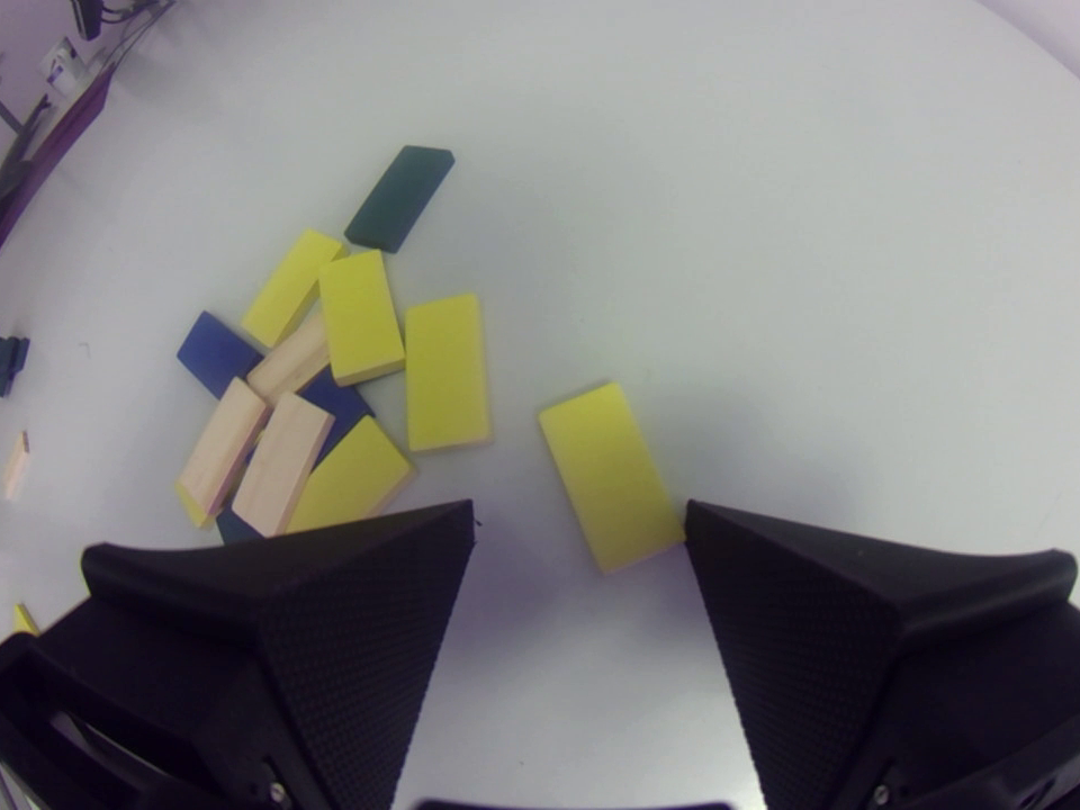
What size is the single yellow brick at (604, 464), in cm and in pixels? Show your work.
Actual span ≈ 4.1 cm
Opposite edges: (575, 396), (644, 556)
Span in the image = √((644 − 575)² + (556 − 396)²) = 174 px
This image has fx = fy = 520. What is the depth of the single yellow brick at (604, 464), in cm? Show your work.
Distance = focal length × actual span ÷ span in the image = 520 × 4.1 ÷ 174 = 12.3 cm
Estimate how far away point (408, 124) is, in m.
0.17
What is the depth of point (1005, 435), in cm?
11.2
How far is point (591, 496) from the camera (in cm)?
11.7
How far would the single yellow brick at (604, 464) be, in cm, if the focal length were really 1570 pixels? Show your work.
Distance = focal length × actual span ÷ span in the image = 1570 × 4.1 ÷ 174 = 37.0 cm
